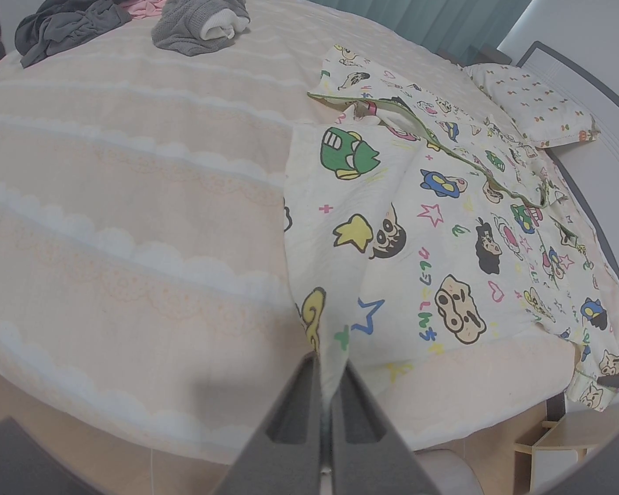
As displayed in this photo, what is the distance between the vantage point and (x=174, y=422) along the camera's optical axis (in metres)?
0.079

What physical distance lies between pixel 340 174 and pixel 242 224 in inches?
2.69

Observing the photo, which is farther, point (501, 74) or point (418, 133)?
point (501, 74)

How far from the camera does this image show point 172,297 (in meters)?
0.102

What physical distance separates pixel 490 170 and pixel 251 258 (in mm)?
349

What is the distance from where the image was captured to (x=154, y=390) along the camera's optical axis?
0.268 feet

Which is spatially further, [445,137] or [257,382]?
[445,137]

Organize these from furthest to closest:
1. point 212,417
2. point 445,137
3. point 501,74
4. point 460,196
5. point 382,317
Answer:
point 501,74 → point 445,137 → point 460,196 → point 382,317 → point 212,417

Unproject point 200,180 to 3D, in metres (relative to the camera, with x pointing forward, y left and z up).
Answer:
(0.136, 0.071, 0.043)

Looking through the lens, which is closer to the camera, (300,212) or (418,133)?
(300,212)

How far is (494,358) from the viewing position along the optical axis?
0.430 feet

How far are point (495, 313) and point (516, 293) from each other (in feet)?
0.164

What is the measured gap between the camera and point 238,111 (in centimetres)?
18.0

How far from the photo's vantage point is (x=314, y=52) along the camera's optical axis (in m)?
0.302

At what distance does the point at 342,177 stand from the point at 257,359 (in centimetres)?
11.5

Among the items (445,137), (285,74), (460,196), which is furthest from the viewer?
(445,137)

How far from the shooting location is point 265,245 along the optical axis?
0.416 ft

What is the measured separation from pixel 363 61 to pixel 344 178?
32.7 centimetres

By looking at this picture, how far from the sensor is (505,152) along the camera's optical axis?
13.10 inches

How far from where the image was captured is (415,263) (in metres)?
0.136

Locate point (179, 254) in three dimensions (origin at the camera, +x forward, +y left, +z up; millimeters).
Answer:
(112, 68, -4)

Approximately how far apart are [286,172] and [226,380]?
126mm

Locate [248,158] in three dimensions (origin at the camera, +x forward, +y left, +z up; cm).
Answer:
(15.4, 4.5, 6.3)
